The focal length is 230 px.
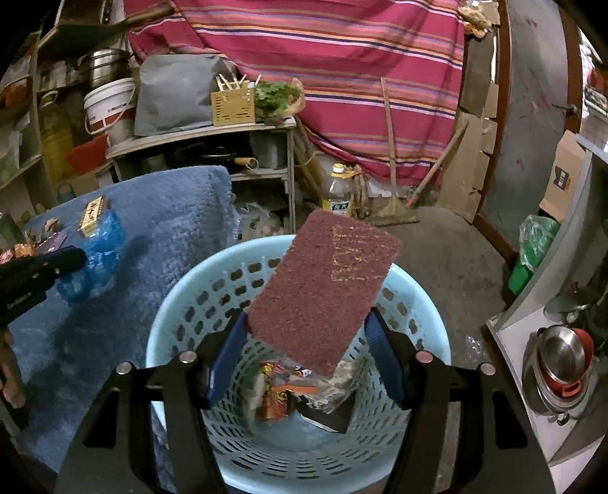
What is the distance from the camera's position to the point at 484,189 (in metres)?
1.093

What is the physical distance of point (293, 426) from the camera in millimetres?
276

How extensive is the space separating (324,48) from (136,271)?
1.177 meters

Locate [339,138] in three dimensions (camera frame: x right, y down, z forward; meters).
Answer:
(0.180, -0.586, 1.135)

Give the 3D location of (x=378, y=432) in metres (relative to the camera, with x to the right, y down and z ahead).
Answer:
(0.069, 0.174, 0.164)

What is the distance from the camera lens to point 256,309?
0.371ft

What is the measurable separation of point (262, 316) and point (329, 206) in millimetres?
991

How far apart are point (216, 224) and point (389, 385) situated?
0.372m

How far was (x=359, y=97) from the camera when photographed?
1010 mm

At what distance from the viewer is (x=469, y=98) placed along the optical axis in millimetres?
938

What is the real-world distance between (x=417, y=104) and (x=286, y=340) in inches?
54.99

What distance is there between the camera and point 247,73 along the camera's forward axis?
33.02 inches

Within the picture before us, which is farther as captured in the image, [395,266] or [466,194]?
[466,194]

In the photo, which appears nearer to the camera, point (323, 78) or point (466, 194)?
point (323, 78)

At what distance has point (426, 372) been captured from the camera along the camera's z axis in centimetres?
6.2

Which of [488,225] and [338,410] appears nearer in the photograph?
[338,410]

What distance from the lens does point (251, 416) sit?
252 mm

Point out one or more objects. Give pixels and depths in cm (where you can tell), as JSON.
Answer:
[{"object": "light blue perforated basket", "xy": [182, 323], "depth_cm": 19.2}, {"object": "steel pot", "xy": [562, 361]}]
